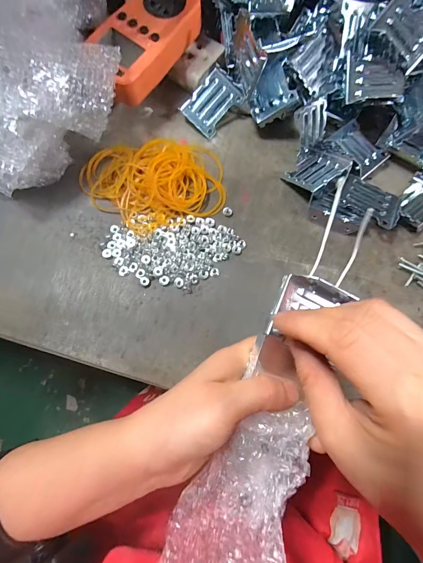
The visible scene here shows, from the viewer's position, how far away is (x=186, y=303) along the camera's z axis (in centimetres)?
28.0

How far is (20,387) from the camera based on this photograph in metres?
0.972

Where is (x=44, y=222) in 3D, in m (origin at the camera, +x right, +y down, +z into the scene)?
(-0.166, -0.058, 0.298)

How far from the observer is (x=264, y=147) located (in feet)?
1.099

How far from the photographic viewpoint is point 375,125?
1.121ft

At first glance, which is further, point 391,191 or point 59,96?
point 391,191

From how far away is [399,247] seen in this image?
30.7cm

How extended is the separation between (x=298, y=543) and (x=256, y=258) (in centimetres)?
31.4

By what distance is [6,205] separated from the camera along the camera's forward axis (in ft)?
0.983

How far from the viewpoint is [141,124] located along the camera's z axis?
0.336m

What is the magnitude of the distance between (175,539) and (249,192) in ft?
0.976

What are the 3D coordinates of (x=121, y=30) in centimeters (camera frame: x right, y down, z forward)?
(-8.8, -24.6, 29.5)

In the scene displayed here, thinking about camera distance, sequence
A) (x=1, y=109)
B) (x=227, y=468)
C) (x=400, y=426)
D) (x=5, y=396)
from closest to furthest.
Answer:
1. (x=400, y=426)
2. (x=227, y=468)
3. (x=1, y=109)
4. (x=5, y=396)

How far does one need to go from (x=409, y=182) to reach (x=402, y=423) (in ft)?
0.994

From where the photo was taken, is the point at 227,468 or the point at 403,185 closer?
the point at 227,468

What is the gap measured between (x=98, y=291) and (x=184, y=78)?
0.254 meters

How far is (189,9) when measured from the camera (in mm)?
300

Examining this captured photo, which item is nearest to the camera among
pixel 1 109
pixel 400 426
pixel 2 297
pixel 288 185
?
pixel 400 426

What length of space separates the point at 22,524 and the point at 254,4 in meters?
0.494

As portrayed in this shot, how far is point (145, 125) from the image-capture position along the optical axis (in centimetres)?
33.6

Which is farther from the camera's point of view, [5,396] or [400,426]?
[5,396]

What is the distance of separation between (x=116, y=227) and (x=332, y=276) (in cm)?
21.7

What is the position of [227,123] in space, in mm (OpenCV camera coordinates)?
(18, -179, 340)
